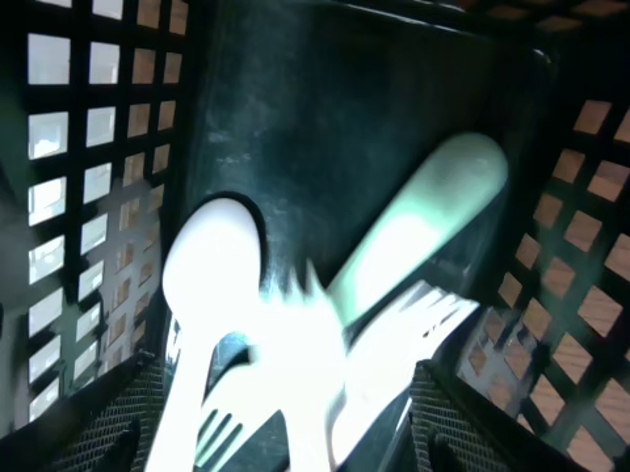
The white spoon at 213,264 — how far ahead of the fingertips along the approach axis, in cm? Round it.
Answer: Approximately 6 cm
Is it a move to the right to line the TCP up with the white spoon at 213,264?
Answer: No
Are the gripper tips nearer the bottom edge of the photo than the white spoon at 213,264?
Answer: Yes
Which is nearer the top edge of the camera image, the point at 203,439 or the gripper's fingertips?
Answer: The gripper's fingertips
